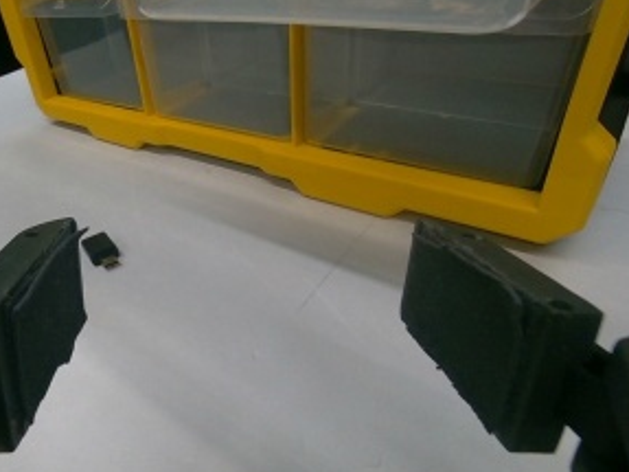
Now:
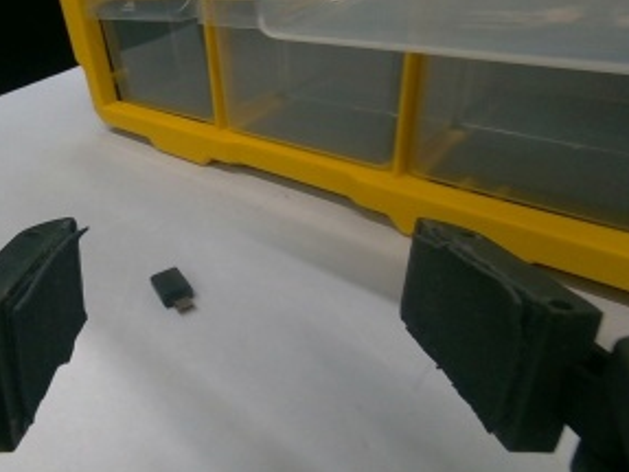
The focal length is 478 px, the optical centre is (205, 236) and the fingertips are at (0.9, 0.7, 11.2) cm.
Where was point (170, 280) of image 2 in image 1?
[98, 243]
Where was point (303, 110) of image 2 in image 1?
[225, 97]
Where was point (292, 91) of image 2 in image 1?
[216, 80]
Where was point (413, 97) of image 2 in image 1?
[301, 73]
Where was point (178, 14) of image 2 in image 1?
[102, 10]
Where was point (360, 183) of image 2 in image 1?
[267, 153]
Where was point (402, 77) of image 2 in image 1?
[289, 55]
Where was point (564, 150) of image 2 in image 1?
[436, 119]
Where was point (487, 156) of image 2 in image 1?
[375, 127]
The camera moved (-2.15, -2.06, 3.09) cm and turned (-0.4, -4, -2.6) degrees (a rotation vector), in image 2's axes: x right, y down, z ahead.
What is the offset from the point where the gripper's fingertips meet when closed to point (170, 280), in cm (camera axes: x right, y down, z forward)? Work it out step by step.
Same point in image 1: (98, 243)
Lens distortion: small
Corrected for the turn = (98, 243) rotated by (0.4, 4, 2.6) degrees = (132, 236)
Shift in y = 236 - 280 = -44 px
Pixels from centre = 236 - 236 = 0 px
Depth = (focal length · move down - pixels from centre · move ahead) / shift = (478 · (-2.06) - 0 · 3.09) / (-44) = (-984.68 - 0) / (-44) = -984.68 / (-44) = 22.4 cm
Right of the camera = (x - centre x) · depth / focal length = (170 - 205) · 22.4 / 478 = -1.6 cm
Down from the camera = (y - centre y) · depth / focal length = (280 - 236) · 22.4 / 478 = 2.1 cm
Offset = (right, down, depth) - fingertips = (-1.6, 2.1, 22.4) - (0.9, 0.7, 11.2) = (-2.5, 1.4, 11.2) cm
Between the fingers? no
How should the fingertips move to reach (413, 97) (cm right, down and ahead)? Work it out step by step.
Same point in image 1: (301, 73)
Lens distortion: small
Corrected for the turn = (301, 73) rotated by (0.4, 4, 2.6) degrees = (344, 72)
Shift in x = 344 - 413 = -69 px
Pixels from centre = 344 - 205 = 139 px
Depth = (focal length · move right - pixels from centre · move ahead) / shift = (478 · (-2.15) - 139 · 3.09) / (-69) = (-1027.7 - 429.51) / (-69) = -1457.21 / (-69) = 21.1 cm
Right of the camera = (x - centre x) · depth / focal length = (413 - 205) · 21.1 / 478 = 9.2 cm
Down from the camera = (y - centre y) · depth / focal length = (97 - 236) · 21.1 / 478 = -6.1 cm
Offset = (right, down, depth) - fingertips = (9.2, -6.1, 21.1) - (0.9, 0.7, 11.2) = (8.3, -6.8, 9.9) cm
Between the fingers? no
